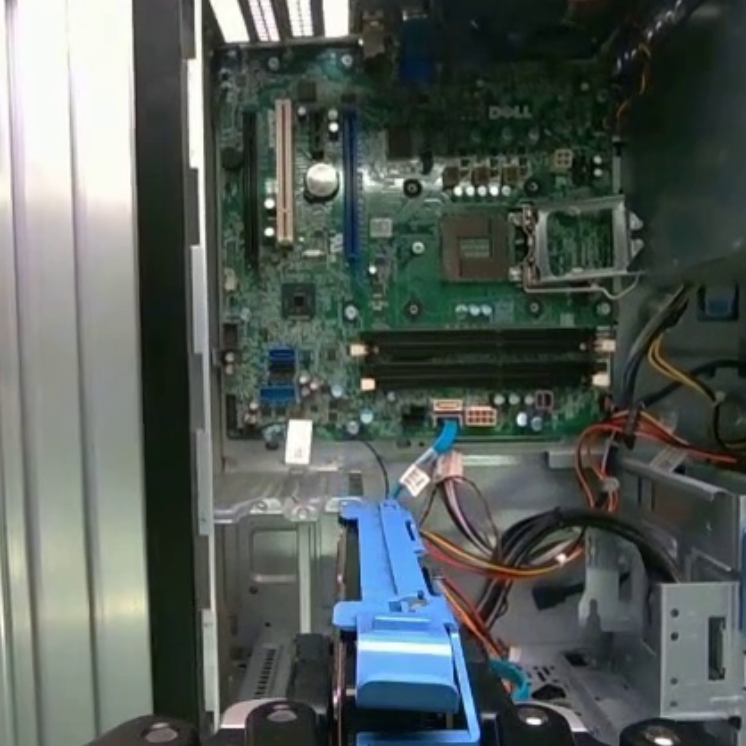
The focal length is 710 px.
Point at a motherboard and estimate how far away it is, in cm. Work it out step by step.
Position in the image: (427, 247)
Edge pixels: (421, 88), (425, 433)
Size in the image = sqrt((425 - 421)**2 + (433 - 88)**2) = 345 px
True size ~ 21.3 cm
Depth = focal length * true size / size in the image = 710 * 21.3 / 345 = 43.8 cm
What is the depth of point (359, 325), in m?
0.439
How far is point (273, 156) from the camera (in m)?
0.433
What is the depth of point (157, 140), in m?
0.284
